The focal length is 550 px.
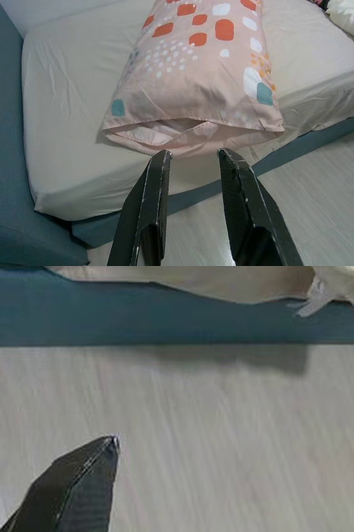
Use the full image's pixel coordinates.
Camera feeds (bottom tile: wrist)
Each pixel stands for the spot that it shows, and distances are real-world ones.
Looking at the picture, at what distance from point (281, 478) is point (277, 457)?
0.044 metres

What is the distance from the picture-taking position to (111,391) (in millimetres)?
945

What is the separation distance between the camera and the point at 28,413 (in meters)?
0.848

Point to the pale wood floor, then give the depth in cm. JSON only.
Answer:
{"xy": [208, 497], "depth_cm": 99.6}

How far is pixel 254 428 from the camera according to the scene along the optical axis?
1127 mm

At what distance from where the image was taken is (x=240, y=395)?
113.4 cm

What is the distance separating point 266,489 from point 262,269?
48.9cm

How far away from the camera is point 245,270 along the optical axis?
0.778 meters

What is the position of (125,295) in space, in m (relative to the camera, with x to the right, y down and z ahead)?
(-0.070, -0.147, 0.776)

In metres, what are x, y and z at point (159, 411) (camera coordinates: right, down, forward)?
(-0.028, 0.024, 0.992)

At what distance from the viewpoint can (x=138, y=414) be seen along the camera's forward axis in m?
0.964

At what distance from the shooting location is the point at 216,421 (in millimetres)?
1070

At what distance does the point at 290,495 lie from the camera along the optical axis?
1.121 metres

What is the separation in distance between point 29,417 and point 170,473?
10.40 inches

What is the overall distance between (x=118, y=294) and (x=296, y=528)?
0.624 meters
